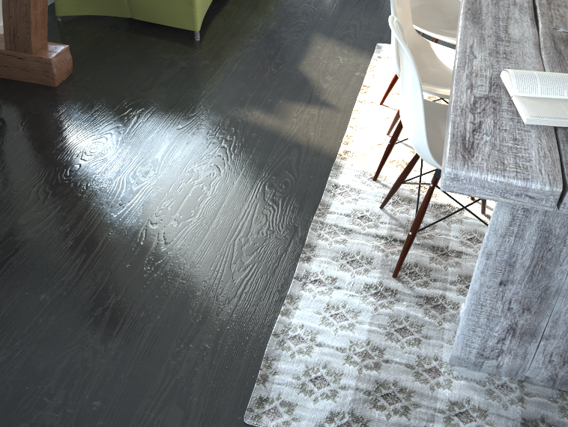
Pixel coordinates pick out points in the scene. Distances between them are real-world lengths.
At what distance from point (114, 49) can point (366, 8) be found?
168 centimetres

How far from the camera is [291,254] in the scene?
231 centimetres

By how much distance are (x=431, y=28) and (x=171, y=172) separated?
133 centimetres

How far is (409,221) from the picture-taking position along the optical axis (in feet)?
8.19

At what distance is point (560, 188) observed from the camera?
1312 mm

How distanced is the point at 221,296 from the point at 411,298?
61 cm

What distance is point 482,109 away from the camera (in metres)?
1.56

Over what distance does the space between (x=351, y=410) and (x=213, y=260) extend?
73 cm

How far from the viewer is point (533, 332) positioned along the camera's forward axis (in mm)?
1805

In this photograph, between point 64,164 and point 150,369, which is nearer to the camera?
point 150,369

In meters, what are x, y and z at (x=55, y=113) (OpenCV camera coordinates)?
(-1.05, -0.46, 3.00)

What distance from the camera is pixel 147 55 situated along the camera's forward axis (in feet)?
11.7

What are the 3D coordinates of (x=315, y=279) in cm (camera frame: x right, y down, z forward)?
(10, 22, 220)

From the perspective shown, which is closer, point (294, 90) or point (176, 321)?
point (176, 321)

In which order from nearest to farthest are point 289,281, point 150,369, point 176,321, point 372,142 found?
point 150,369
point 176,321
point 289,281
point 372,142

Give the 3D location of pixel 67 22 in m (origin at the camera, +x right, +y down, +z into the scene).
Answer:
(-1.28, -1.12, 3.86)

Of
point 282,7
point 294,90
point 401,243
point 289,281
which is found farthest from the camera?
point 282,7

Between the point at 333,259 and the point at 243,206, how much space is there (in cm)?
43

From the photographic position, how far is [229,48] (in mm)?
3687

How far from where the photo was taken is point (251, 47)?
3.71m

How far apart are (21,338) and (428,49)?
6.16 feet

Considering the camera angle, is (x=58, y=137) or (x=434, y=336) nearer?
(x=434, y=336)

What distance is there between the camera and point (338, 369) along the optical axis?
1903 mm
